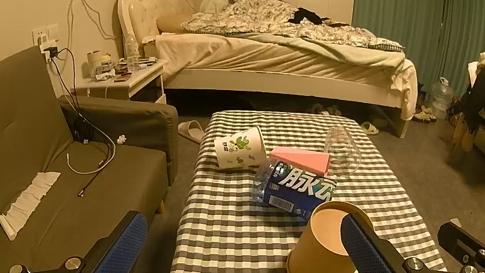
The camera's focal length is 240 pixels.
**Question:** To nest the tan paper cup seen at (x=319, y=265) onto the white paper cup seen at (x=242, y=149), which horizontal direction must the tan paper cup seen at (x=319, y=265) move as the camera sees it: right or left?
**Answer:** left

**Question:** Splitting the image with a vertical line between the white paper cup seen at (x=242, y=149) and the tan paper cup seen at (x=319, y=265), is the tan paper cup seen at (x=319, y=265) in the right or left part?
**Answer:** right

